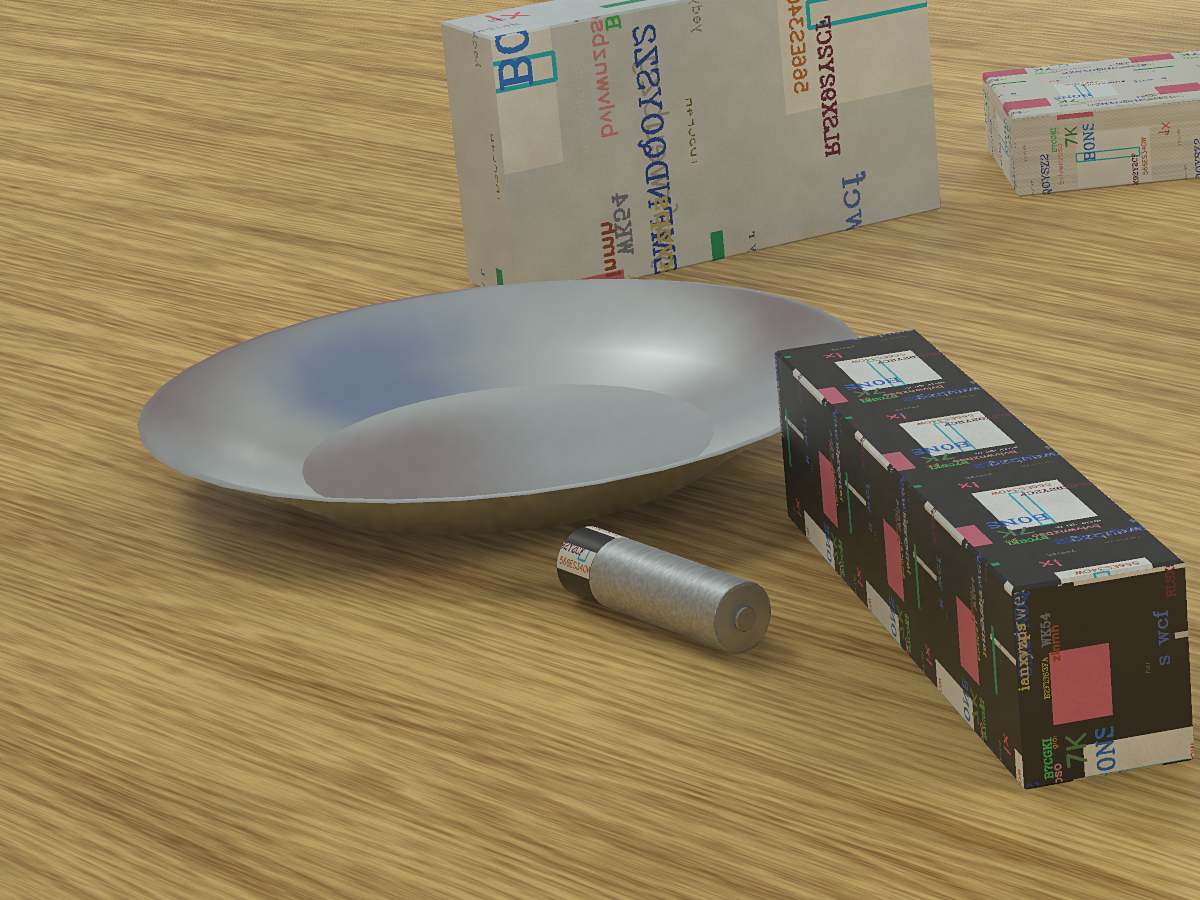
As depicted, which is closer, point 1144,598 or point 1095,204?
point 1144,598

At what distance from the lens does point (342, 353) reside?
1122 mm

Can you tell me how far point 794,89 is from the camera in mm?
1243

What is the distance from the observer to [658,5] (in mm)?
1213

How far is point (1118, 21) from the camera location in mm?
1551

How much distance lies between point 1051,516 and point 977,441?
0.059m

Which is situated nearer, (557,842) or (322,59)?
(557,842)

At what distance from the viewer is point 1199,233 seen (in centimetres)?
122.1

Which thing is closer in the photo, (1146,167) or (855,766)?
(855,766)

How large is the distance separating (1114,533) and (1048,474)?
0.045 m

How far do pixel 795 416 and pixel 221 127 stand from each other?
610 mm

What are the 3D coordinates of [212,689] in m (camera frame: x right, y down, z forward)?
(-0.096, 0.059, 0.907)

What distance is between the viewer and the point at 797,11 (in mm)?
1237

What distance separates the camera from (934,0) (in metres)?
1.629

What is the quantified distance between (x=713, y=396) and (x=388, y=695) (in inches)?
8.59

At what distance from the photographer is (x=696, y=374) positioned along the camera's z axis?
1095 millimetres

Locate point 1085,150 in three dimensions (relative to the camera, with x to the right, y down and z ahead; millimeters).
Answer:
(171, -105, 1283)
